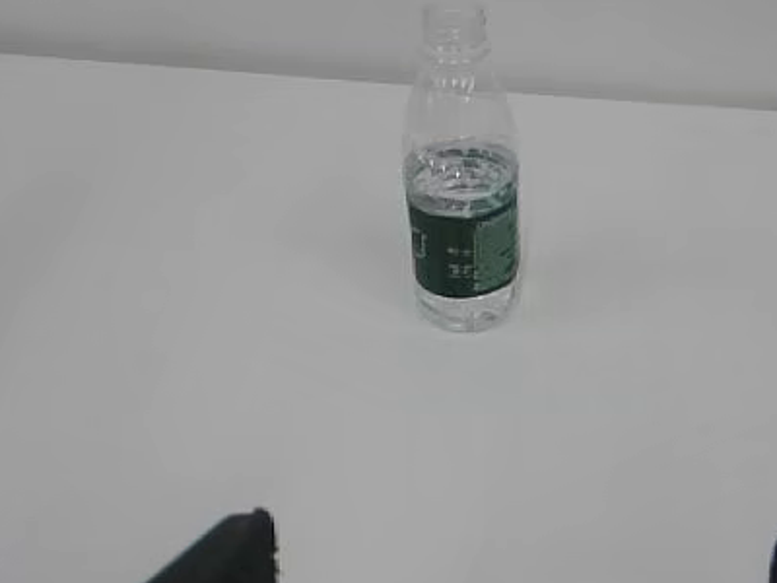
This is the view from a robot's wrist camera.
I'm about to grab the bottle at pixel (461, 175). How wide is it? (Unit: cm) about 5.8 cm
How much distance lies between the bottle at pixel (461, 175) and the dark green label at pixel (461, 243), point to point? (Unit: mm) about 37 mm
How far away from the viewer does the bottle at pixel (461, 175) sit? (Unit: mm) about 475 mm
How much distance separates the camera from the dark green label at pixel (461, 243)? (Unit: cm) about 49.3 cm
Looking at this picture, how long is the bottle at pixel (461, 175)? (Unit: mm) about 174 mm
